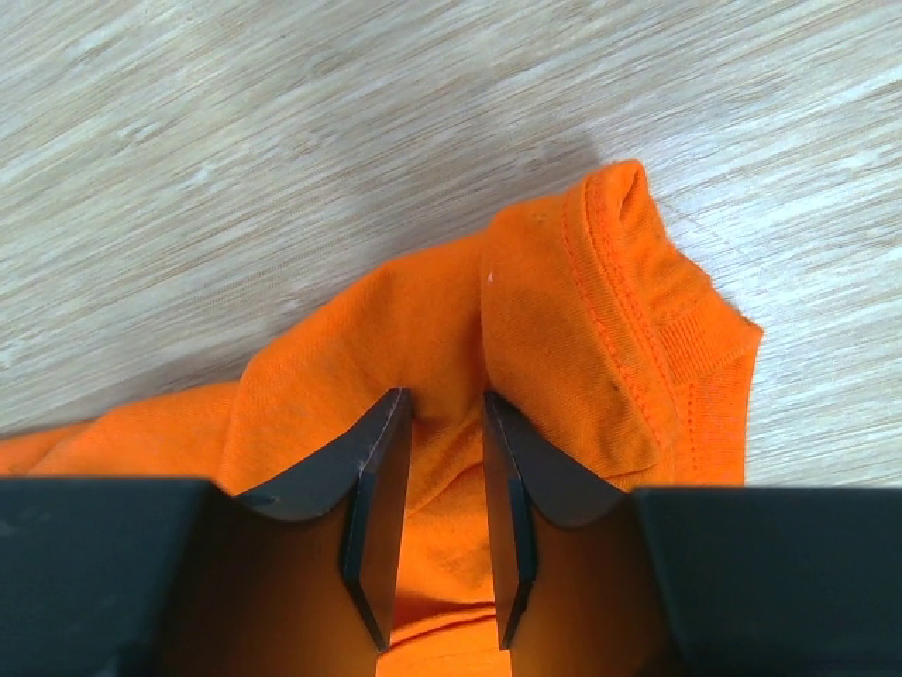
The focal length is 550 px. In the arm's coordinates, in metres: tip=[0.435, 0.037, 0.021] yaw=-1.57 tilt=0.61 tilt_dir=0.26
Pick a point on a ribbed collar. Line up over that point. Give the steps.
Ribbed collar: pixel (619, 325)
Spot straight below the gripper: (442, 404)
Error right in the image ≈ 0.040 m
Error up in the image ≈ 0.032 m
Image right, in the arm's axes = (cos(yaw), sin(yaw)) = (cos(-1.57), sin(-1.57)) = (0.001, -1.000)
Image up, in the arm's axes = (-sin(yaw), cos(yaw)) = (1.000, 0.001)
Move = error right · image right + error up · image up = 0.040 · (0.001, -1.000) + 0.032 · (1.000, 0.001) = (0.032, -0.040) m
Target = tip + move = (0.435, 0.037) + (0.032, -0.040) = (0.467, -0.003) m
Length of the move = √(0.032² + (-0.040)²) = 0.051 m
Lined up to begin with (within 0.02 m)? 0.051 ≥ 0.02, so no
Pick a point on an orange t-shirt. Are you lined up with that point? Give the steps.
Orange t-shirt: pixel (367, 325)
Spot straight below the gripper: (442, 404)
Error right in the image ≈ -0.018 m
Error up in the image ≈ 0.023 m
Image right, in the arm's axes = (cos(yaw), sin(yaw)) = (cos(-1.57), sin(-1.57)) = (0.001, -1.000)
Image up, in the arm's axes = (-sin(yaw), cos(yaw)) = (1.000, 0.001)
Move = error right · image right + error up · image up = -0.018 · (0.001, -1.000) + 0.023 · (1.000, 0.001) = (0.023, 0.018) m
Target = tip + move = (0.435, 0.037) + (0.023, 0.018) = (0.458, 0.055) m
Length of the move = √(0.023² + 0.018²) = 0.029 m
Lined up (within 0.02 m)? 0.029 ≥ 0.02, so no
